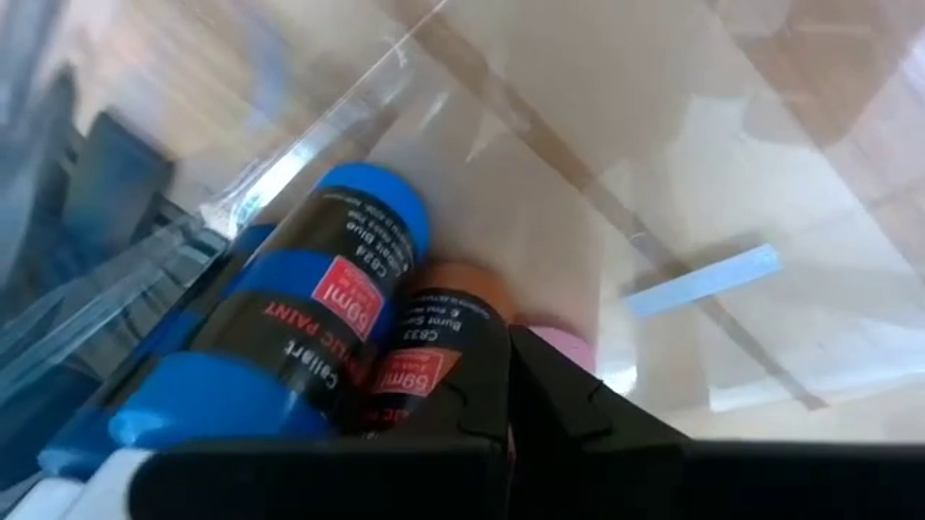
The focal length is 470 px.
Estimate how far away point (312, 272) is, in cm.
9.1
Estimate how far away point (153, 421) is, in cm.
7.1
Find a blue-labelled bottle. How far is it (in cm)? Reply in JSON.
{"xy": [265, 377], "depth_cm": 7.7}
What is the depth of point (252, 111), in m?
0.117
